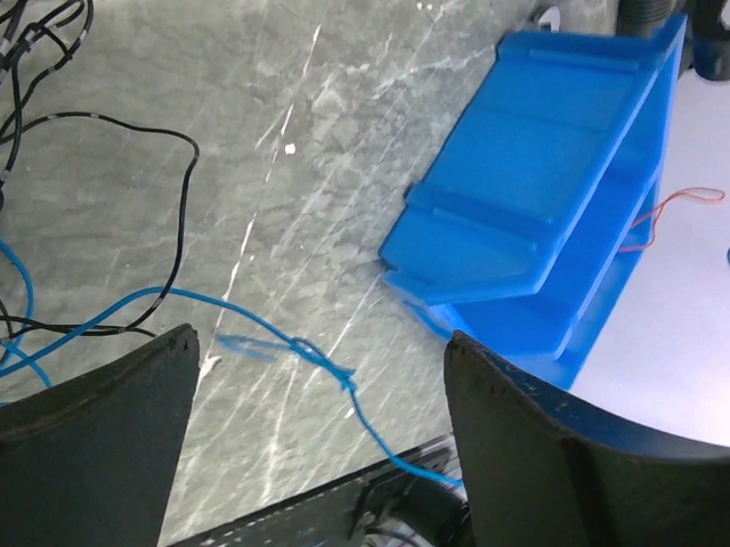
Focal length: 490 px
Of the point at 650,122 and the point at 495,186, the point at 495,186 is lower.
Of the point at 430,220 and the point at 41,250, the point at 430,220 is higher.
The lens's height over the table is 193 mm.
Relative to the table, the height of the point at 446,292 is 67 mm.
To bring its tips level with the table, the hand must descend 108 mm.
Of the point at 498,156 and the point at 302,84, the point at 302,84 is lower.
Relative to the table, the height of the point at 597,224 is 92 mm.
